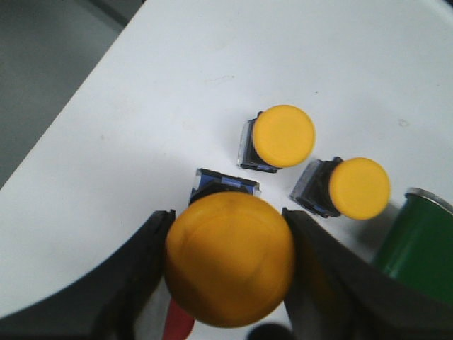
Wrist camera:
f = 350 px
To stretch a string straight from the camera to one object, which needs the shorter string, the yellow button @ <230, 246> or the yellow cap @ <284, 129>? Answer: the yellow button
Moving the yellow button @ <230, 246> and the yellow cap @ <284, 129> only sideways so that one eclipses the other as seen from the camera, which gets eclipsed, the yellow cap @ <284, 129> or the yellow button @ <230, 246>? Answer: the yellow cap
